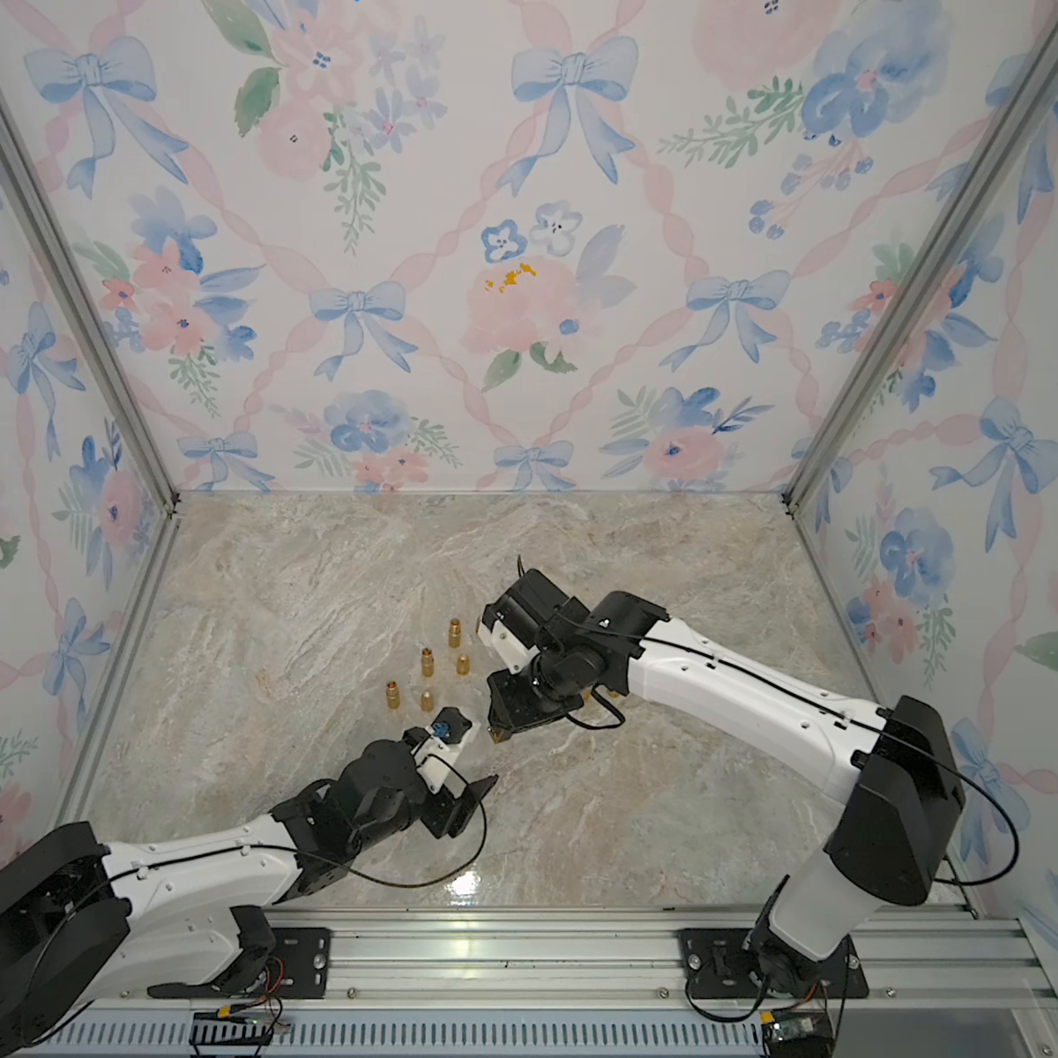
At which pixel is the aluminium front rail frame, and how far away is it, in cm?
(664, 986), 74.1 cm
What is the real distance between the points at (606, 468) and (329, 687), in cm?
64.5
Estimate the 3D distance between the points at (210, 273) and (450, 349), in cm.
36.7
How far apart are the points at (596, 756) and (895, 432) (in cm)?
68.0
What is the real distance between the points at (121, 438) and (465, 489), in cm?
61.3
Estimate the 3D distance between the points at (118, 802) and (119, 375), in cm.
64.8
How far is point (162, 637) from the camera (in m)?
1.047
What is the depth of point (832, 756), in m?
0.457
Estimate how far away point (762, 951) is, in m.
0.668
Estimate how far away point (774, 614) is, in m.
1.073
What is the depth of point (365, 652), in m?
1.023
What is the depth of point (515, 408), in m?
1.122
